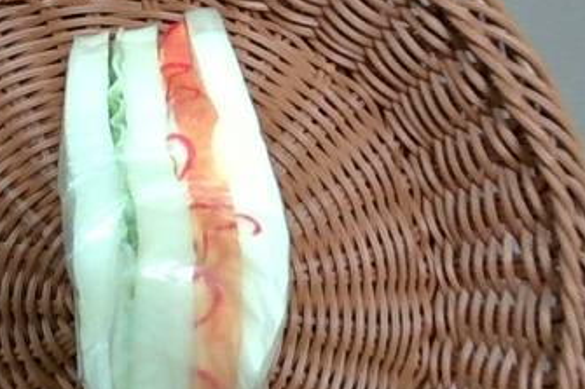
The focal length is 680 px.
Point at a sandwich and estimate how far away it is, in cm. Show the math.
Position in the image: (173, 245)
Edge pixels: (76, 312), (289, 290)
Apparent size = sqrt((289 - 76)**2 + (312 - 290)**2) = 214 px
True size ~ 4.6 cm
Distance from the camera = focal length * true size / apparent size = 680 * 4.6 / 214 = 14.6 cm
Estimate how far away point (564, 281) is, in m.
0.207
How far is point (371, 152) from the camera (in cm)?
24.2
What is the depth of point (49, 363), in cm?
23.5
